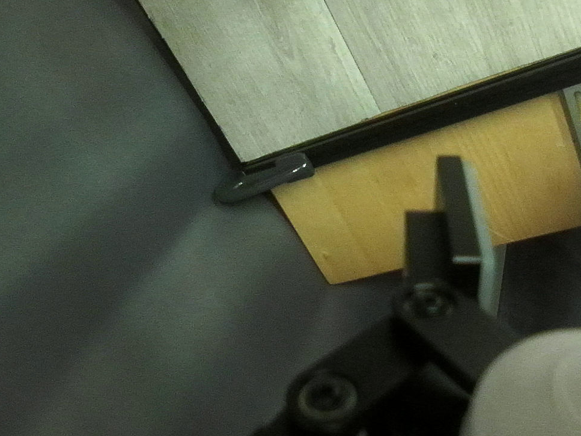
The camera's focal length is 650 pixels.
The depth of the point at 178,255 is fifty-seven centimetres.
Of the point at 512,375 and the wooden ledge at 359,228, the more remote from the camera is the wooden ledge at 359,228.
Looking through the camera, the point at 328,294 is about sixty-nine centimetres away.
The straight-line distance between the wooden ledge at 359,228 and the point at 244,393 is nineteen centimetres.
The estimated depth of the point at 438,291 from the camera is eleven centimetres.
The distance from the camera to the point at 280,24 is fifty-four centimetres.
Along the camera's viewing axis, the point at 54,23 is fifty-five centimetres out.
The distance from the camera to the point at 244,393 is fifty-seven centimetres.
